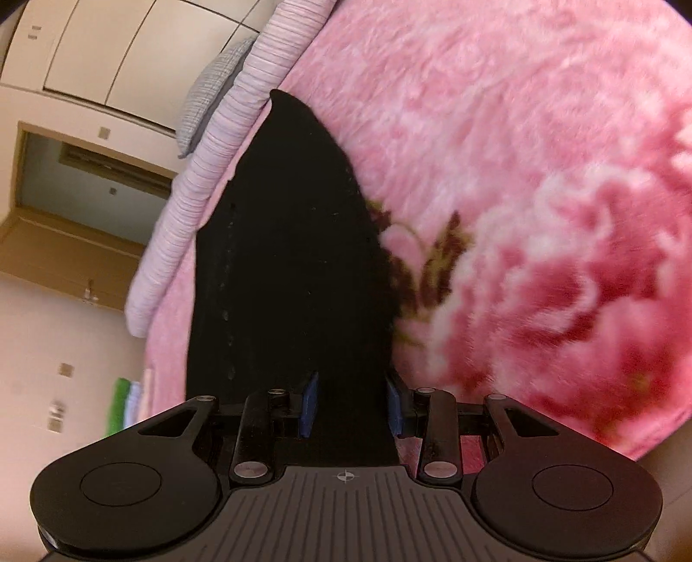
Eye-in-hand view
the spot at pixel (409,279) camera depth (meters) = 0.163
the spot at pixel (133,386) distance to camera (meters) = 0.863
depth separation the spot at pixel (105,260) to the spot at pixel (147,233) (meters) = 1.401
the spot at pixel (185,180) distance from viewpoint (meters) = 0.794
